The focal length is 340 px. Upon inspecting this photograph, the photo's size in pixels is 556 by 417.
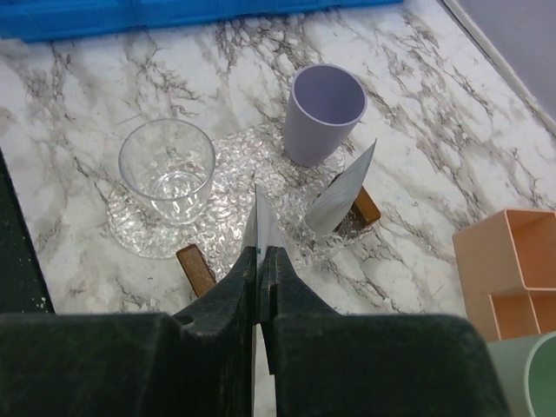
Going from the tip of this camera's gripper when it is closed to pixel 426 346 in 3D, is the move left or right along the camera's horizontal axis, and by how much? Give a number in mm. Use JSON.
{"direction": "right", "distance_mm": 21}

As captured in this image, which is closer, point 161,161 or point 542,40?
point 161,161

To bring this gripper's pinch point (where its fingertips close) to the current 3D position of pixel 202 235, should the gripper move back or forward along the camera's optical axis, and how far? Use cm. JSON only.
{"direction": "forward", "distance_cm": 22.7}

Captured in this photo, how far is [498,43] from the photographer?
1.908 ft

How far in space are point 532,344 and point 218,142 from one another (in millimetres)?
360

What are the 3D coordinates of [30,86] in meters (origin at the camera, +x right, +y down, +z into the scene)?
(-0.301, -0.150, 0.409)

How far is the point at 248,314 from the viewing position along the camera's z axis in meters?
0.08

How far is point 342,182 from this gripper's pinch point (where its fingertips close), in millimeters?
139

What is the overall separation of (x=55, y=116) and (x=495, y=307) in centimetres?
55.7

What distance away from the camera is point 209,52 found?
47.2cm

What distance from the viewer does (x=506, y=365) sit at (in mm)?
240

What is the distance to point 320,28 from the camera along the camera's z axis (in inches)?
20.75

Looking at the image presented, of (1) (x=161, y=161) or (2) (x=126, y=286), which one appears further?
(1) (x=161, y=161)

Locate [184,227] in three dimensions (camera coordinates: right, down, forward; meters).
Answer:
(-0.105, 0.019, 0.377)

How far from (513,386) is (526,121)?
0.46 metres

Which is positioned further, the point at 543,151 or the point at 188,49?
the point at 543,151

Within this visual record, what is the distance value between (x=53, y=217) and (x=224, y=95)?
24.9cm

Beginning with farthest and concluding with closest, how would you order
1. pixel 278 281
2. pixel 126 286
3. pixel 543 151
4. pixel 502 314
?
pixel 543 151, pixel 502 314, pixel 126 286, pixel 278 281

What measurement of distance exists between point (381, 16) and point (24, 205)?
0.58 m

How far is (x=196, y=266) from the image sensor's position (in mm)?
288

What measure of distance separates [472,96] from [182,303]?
517 mm

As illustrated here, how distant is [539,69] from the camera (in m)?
0.55

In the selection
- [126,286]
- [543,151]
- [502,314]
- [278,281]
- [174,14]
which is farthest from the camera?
[543,151]

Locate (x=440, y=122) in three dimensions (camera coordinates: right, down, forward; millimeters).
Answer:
(234, -127, 496)

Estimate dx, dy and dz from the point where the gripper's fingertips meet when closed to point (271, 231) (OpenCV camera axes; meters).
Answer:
(0.003, -0.009, 0.001)

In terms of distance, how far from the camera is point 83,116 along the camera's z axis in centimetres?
40.6

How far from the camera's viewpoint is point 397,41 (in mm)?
546
